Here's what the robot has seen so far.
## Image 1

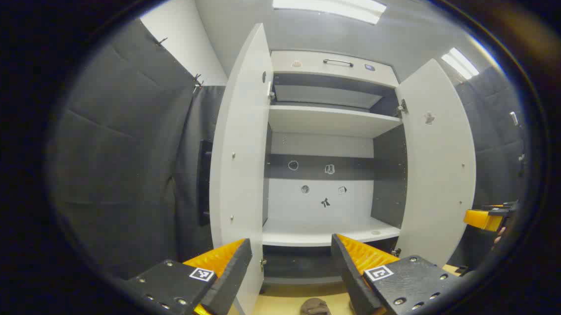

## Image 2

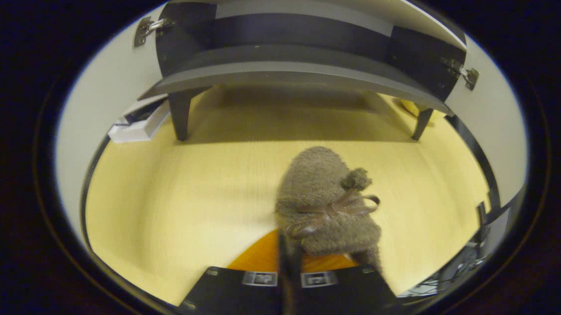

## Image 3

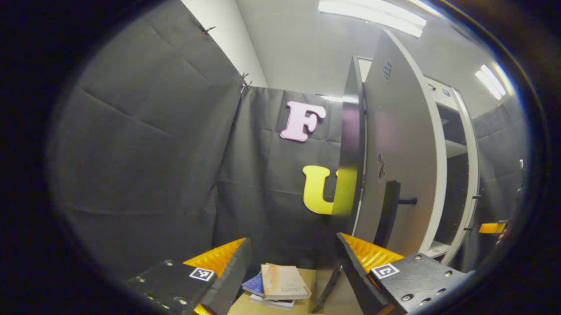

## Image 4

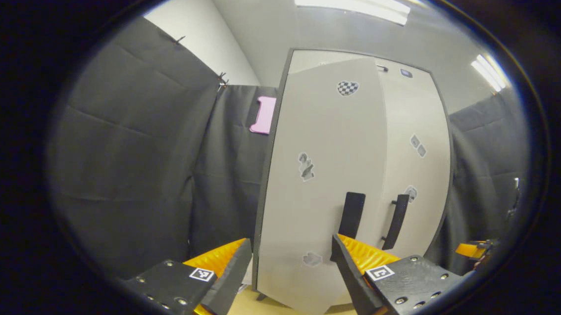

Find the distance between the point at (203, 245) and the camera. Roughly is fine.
36 in
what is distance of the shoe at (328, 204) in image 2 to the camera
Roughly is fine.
4 in
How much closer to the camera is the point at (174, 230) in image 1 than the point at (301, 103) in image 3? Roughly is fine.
19 in
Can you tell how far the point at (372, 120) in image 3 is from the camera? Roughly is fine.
15 in
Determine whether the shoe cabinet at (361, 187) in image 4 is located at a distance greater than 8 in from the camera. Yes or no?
Yes
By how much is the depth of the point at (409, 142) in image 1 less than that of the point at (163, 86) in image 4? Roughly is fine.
12 in
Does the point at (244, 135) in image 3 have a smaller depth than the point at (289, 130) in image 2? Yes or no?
No
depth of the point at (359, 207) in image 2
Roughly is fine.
4 in
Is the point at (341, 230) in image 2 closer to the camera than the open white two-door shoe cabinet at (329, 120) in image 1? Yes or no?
Yes
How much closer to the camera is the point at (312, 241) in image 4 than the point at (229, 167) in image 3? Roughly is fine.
29 in
